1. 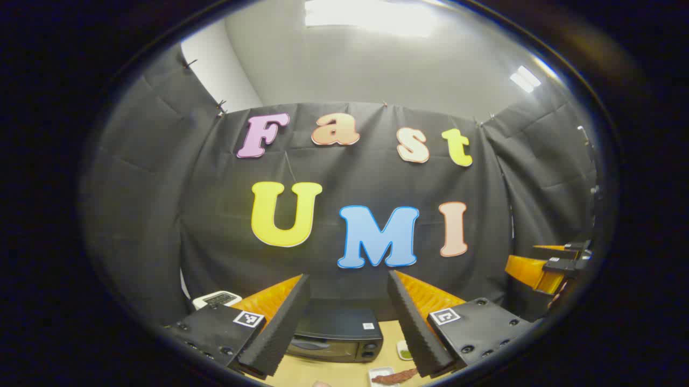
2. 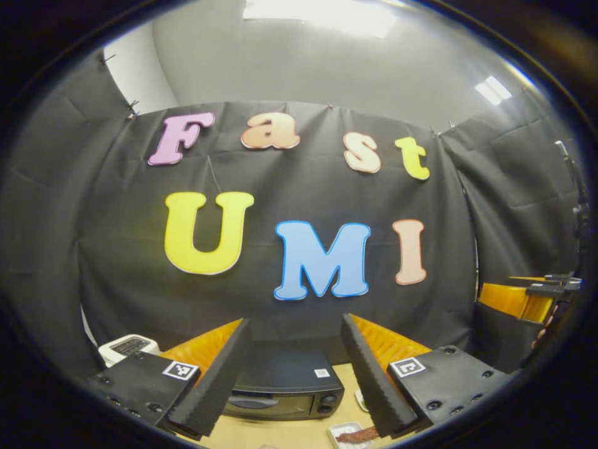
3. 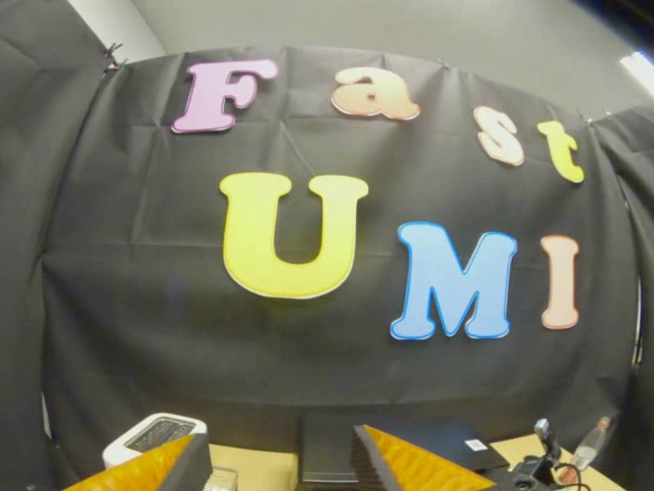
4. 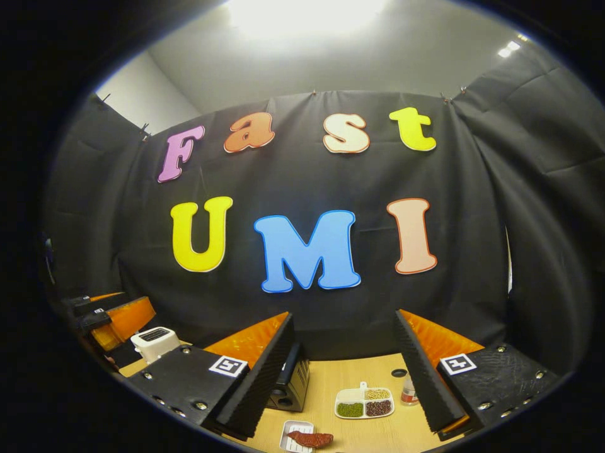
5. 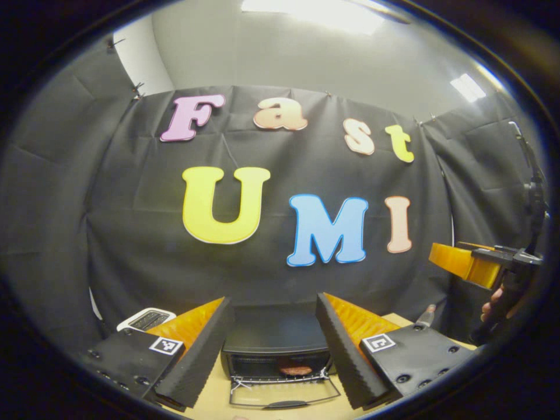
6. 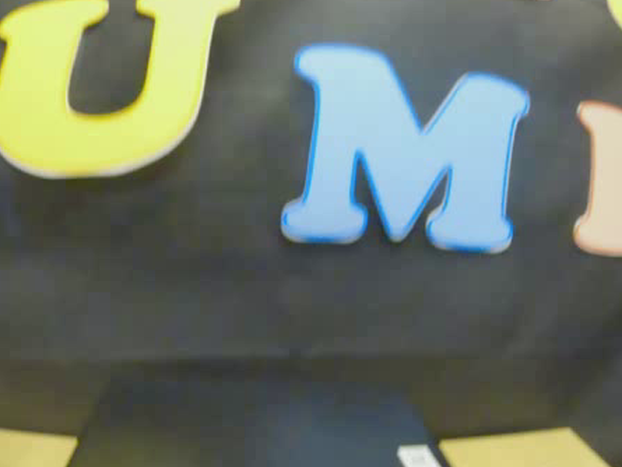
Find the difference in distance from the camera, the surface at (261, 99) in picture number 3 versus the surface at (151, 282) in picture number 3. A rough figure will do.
Approximately 0.13 m.
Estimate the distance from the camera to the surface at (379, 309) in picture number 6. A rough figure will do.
0.58 m or so.
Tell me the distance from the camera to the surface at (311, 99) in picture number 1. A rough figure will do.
That's 2.04 m.
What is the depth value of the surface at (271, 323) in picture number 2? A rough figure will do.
I'd say 0.61 m.
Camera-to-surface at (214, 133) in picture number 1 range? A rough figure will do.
Somewhere near 0.83 m.
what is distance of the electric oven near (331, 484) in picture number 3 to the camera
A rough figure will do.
That's 0.31 m.
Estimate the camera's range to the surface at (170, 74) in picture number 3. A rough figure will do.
It's about 0.78 m away.
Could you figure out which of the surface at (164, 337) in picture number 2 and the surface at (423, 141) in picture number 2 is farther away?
The surface at (423, 141) in picture number 2.
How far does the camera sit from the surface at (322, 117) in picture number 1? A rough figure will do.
Roughly 0.86 m from the viewpoint.
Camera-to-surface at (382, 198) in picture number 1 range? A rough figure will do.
Looks like 0.75 m.
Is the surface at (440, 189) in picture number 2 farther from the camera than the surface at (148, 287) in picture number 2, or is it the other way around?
The surface at (440, 189) in picture number 2 is the more distant one.
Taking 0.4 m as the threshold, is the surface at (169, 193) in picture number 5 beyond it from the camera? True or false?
true
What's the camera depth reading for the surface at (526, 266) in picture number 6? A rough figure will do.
Its depth is about 0.60 m.
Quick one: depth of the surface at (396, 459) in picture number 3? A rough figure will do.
Estimated at 0.10 m.
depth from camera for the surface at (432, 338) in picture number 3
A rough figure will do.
The camera is 0.71 m from the surface at (432, 338) in picture number 3.
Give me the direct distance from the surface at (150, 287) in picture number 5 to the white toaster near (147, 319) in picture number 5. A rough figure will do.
It's about 0.26 m.
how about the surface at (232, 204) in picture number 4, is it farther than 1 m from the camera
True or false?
false
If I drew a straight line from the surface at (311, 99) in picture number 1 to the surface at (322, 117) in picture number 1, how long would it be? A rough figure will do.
I'd say 1.63 m.
